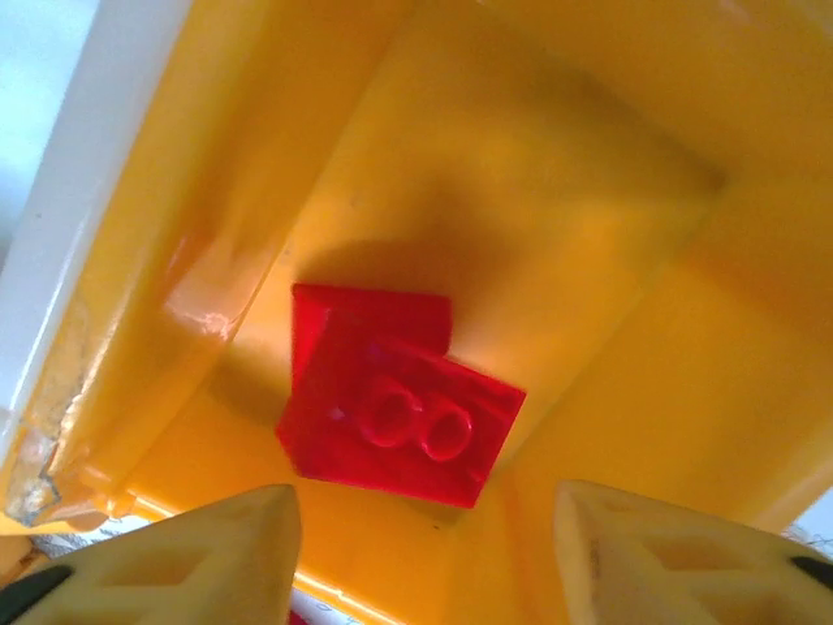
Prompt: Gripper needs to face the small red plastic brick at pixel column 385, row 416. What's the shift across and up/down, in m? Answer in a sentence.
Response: Aiming the tool tip at the small red plastic brick at pixel column 385, row 416 without moving forward requires 0.008 metres to the left and 0.007 metres up.

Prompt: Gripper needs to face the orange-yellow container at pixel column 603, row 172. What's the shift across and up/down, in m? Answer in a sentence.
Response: Aiming the tool tip at the orange-yellow container at pixel column 603, row 172 without moving forward requires 0.050 metres to the right and 0.047 metres up.

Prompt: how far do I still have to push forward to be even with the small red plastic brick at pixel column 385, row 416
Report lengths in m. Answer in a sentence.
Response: Measured along the approach axis, the fingertips are short of the small red plastic brick at pixel column 385, row 416 by 0.018 metres.

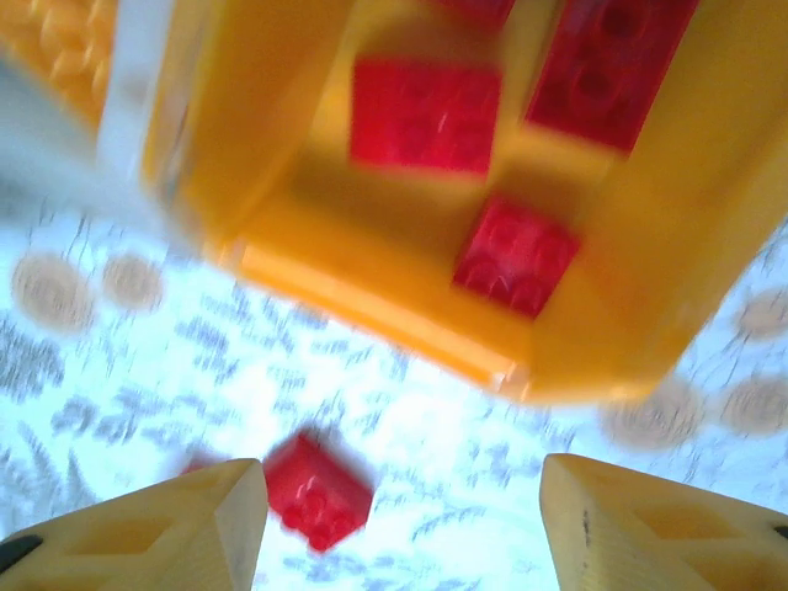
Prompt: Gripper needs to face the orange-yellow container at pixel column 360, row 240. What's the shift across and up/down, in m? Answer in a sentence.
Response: Aiming the tool tip at the orange-yellow container at pixel column 360, row 240 without moving forward requires 0.014 metres to the left and 0.017 metres up.

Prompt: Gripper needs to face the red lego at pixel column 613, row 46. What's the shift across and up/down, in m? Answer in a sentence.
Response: Aiming the tool tip at the red lego at pixel column 613, row 46 without moving forward requires 0.058 metres to the right and 0.078 metres up.

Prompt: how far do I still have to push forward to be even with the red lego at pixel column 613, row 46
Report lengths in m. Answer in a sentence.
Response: Measured along the approach axis, the fingertips are short of the red lego at pixel column 613, row 46 by 0.074 metres.

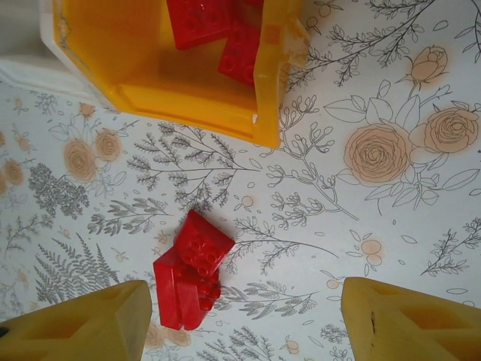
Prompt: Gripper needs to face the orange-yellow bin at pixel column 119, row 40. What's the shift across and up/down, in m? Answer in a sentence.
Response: Aiming the tool tip at the orange-yellow bin at pixel column 119, row 40 without moving forward requires 0.077 metres to the left and 0.074 metres up.

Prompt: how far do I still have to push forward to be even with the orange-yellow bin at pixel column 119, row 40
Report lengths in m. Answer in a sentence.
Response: Measured along the approach axis, the fingertips are short of the orange-yellow bin at pixel column 119, row 40 by 0.131 metres.

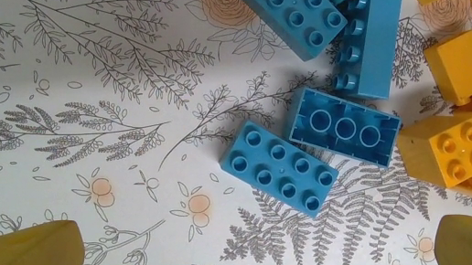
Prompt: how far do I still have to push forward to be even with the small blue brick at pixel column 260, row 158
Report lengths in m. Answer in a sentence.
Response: Measured along the approach axis, the fingertips are short of the small blue brick at pixel column 260, row 158 by 0.100 metres.

